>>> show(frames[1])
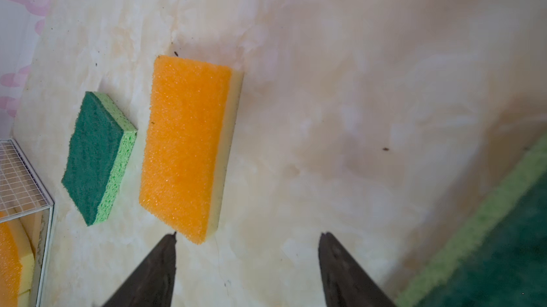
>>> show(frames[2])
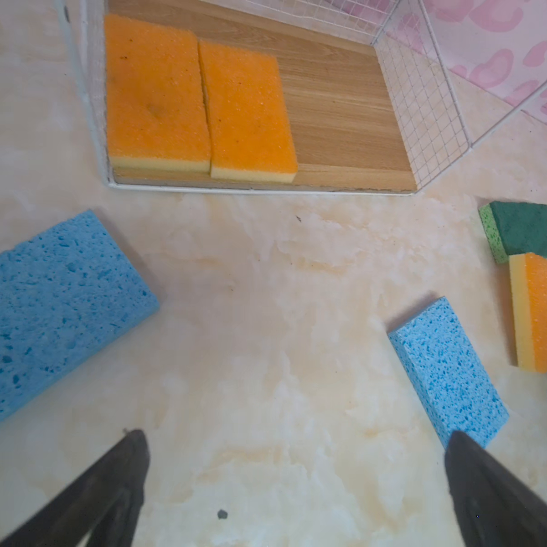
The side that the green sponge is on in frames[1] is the left.
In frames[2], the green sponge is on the right.
